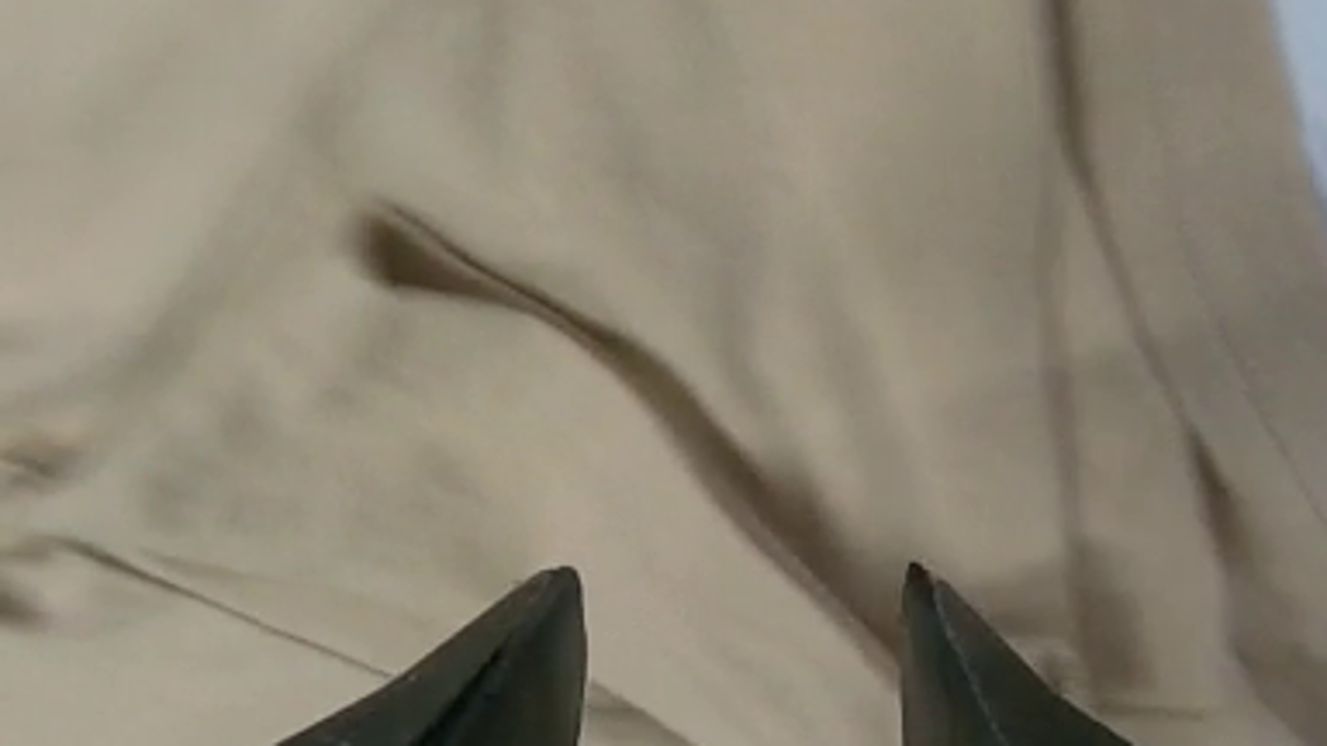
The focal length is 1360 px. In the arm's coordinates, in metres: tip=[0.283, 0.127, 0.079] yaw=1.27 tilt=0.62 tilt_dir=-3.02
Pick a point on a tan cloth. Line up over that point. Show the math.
Tan cloth: at (644, 101)
Spot straight below the gripper: (880, 422)
Gap right in the picture ≈ -0.037 m
Gap up in the picture ≈ 0.048 m
Picture right, in the arm's axes = (cos(yaw), sin(yaw)) = (cos(1.27), sin(1.27)) = (0.296, 0.955)
Picture up, in the arm's axes = (-sin(yaw), cos(yaw)) = (-0.955, 0.296)
Move = gap right × picture right + gap up × picture up = -0.037 × (0.296, 0.955) + 0.048 × (-0.955, 0.296) = (-0.057, -0.021) m
Goal = tip + move = (0.283, 0.127) + (-0.057, -0.021) = (0.226, 0.106) m
Length of the move = √((-0.057)² + (-0.021)²) = 0.061 m
Already lined up (within 0.02 m)? 0.061 ≥ 0.02, so no
